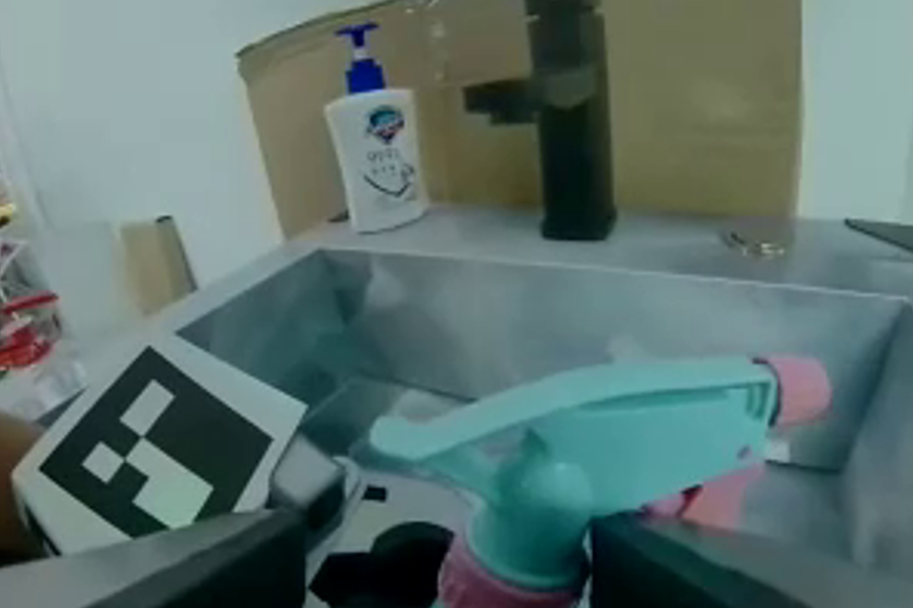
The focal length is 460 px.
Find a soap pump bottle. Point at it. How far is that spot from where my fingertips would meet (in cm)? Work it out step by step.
Where the fingertips would meet: pixel (417, 499), depth ≈ 10.7 cm
Soap pump bottle: pixel (368, 155), depth ≈ 37.9 cm
Forward = object depth − fingertip depth = 37.9 − 10.7 = 27.2 cm
Right of the fingertips ≈ -5.8 cm
Down from the fingertips ≈ -15.8 cm
Straight-line distance = √(forward² + right² + down²) = √(27.2² + (-5.8)² + (-15.8)²) = 32.0 cm
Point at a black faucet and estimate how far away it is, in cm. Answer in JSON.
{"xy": [565, 134], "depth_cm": 28.8}
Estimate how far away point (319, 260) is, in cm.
39.6
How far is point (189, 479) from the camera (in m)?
0.127
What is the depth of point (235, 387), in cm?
15.3
